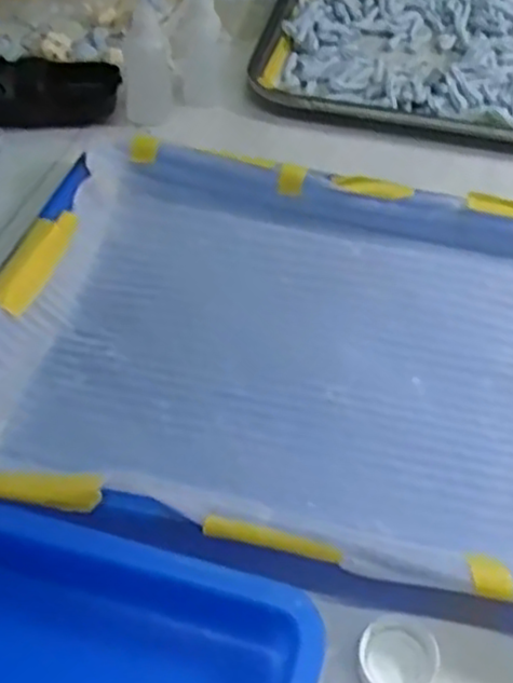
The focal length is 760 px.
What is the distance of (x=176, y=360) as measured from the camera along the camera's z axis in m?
0.409

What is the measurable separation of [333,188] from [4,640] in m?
0.294

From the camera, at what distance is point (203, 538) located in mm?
314

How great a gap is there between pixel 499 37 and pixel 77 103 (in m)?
0.368

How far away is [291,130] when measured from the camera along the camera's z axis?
54.6 cm

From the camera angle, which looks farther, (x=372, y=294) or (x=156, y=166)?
(x=156, y=166)

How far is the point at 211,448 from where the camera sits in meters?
0.362

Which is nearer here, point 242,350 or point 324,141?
point 242,350

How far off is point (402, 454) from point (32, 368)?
0.187 meters

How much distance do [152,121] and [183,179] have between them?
0.091m

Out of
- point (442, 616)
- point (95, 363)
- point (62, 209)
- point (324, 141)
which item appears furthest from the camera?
point (324, 141)

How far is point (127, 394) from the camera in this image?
1.284 ft

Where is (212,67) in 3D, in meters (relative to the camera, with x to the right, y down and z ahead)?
(-0.034, -0.210, 0.574)

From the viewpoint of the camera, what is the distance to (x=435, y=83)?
559 millimetres

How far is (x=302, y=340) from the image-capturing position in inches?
16.54

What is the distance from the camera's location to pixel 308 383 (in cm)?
40.3

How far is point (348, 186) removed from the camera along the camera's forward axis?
1.529 ft

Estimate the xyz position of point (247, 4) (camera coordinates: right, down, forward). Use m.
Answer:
(-0.009, -0.317, 0.698)

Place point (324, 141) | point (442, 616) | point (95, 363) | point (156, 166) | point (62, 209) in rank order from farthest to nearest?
point (324, 141), point (156, 166), point (62, 209), point (95, 363), point (442, 616)

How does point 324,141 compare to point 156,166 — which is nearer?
point 156,166

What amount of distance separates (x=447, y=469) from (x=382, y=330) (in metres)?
0.086

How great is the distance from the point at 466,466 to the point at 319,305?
0.120 meters

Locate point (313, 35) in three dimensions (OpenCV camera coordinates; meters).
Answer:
(0.047, -0.256, 0.615)
